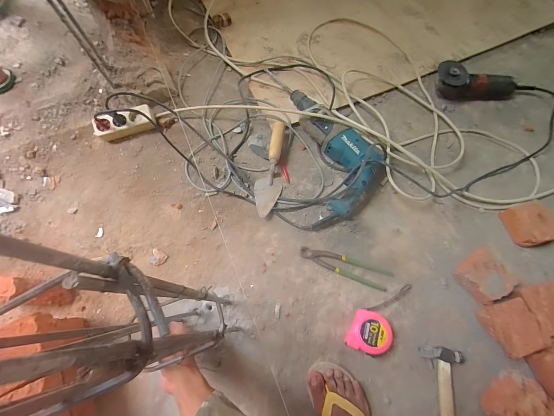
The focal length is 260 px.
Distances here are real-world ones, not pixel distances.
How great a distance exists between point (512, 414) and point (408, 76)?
880 millimetres

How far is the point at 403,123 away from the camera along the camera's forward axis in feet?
2.56

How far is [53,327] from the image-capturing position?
0.49 meters

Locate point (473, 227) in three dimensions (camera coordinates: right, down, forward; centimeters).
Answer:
(49.5, 5.0, 64.9)

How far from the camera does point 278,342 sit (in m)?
0.58

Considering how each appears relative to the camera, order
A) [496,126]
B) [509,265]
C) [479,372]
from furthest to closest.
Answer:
[496,126]
[509,265]
[479,372]

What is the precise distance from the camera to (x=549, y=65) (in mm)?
810

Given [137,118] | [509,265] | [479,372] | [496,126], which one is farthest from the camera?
[496,126]

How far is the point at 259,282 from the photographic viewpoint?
0.62m

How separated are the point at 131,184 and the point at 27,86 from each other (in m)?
0.46

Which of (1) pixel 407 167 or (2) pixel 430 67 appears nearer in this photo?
(1) pixel 407 167

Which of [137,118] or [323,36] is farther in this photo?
[323,36]

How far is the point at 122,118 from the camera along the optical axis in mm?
699

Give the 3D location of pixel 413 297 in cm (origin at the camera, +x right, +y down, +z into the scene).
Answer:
(32.9, 21.4, 61.8)

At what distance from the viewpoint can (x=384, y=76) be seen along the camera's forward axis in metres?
0.82

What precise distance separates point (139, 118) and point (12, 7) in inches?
26.04

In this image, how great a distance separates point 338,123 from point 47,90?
0.85 m

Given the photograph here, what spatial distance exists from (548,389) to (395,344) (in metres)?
0.32

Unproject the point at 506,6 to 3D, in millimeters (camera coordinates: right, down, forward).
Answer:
(823, -721, 923)

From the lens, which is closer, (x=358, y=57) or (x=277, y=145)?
(x=277, y=145)

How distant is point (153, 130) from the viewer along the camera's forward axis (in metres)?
0.75

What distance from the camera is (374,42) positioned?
2.891 ft

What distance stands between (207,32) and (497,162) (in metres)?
0.98
